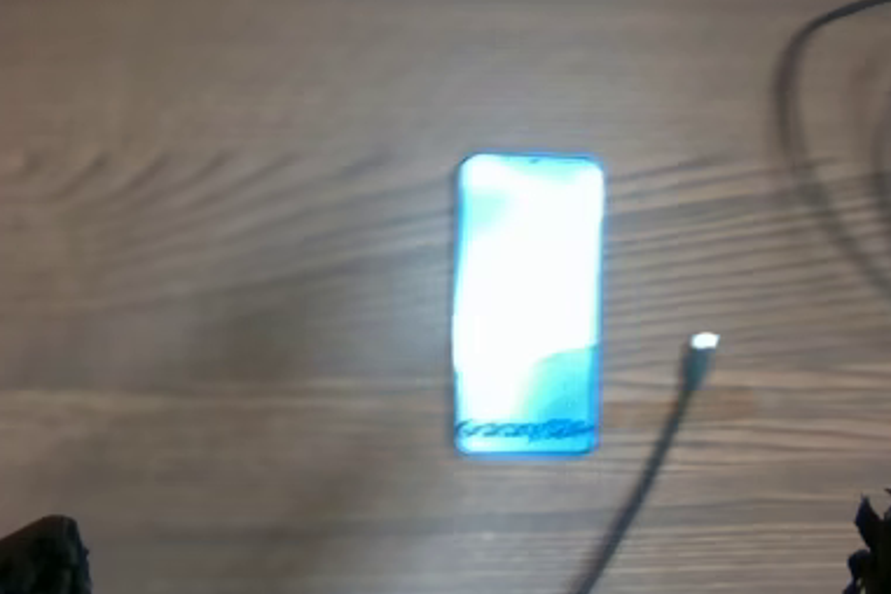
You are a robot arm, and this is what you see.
Find the depth of the phone. Roughly is fine. Say it as you would aloud. -> Forty centimetres
is the phone thinner than 3.8 centimetres across -> No
Please, the length of the phone? Roughly is fine. Say it as you would aloud. -> Sixteen centimetres
